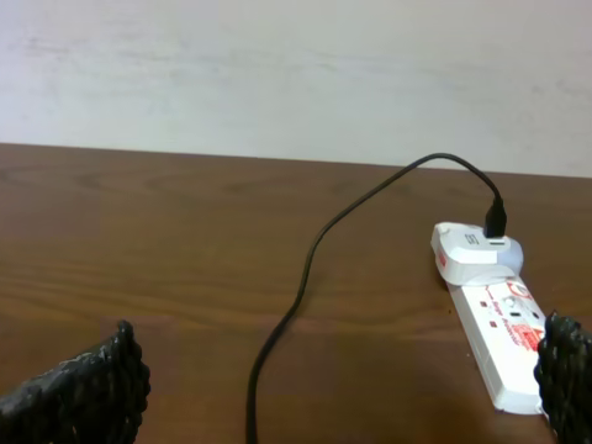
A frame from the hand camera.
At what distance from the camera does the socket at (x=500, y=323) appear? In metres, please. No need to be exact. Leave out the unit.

0.30

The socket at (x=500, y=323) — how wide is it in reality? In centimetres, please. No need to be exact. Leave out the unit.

6

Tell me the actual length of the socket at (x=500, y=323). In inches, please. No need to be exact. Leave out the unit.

6

